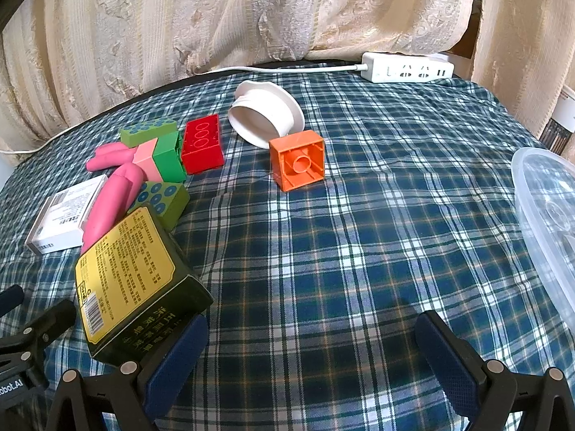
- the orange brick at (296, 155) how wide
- 3.4 cm
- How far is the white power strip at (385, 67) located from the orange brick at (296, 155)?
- 27.0 cm
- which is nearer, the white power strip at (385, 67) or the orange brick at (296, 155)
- the orange brick
